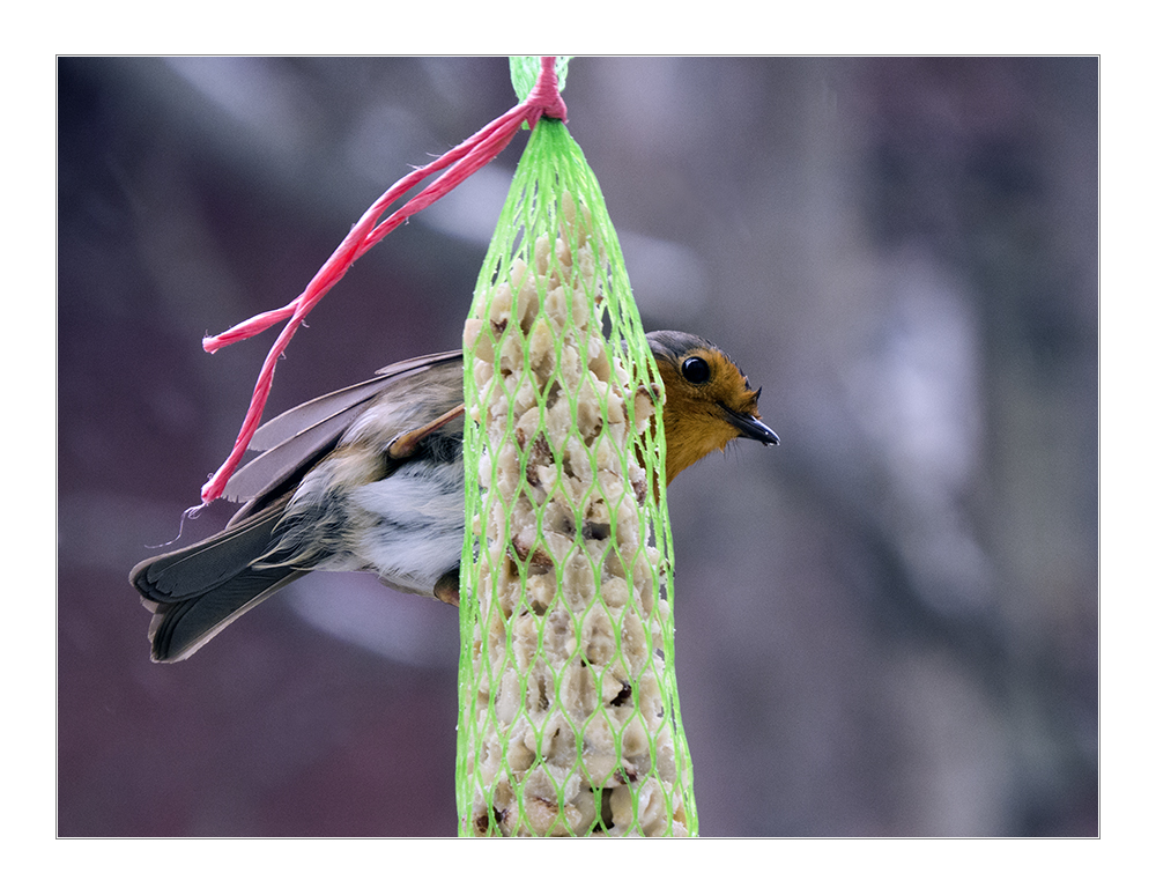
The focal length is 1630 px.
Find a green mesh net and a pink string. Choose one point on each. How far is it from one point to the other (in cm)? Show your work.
Green mesh net: pixel (568, 530), depth ≈ 27.7 cm
Pink string: pixel (368, 239), depth ≈ 28.1 cm
Offset in the image plane ≈ 6.1 cm
Depth offset = 28.1 − 27.7 = 0.4 cm
Straight-line distance = √(offset in the image plane² + depth offset²) = √(6.1² + 0.4²) = 6.1 cm
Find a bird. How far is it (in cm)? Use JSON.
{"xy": [388, 487], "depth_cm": 32.2}
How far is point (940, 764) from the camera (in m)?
0.481
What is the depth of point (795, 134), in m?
0.454
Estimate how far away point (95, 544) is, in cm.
38.9
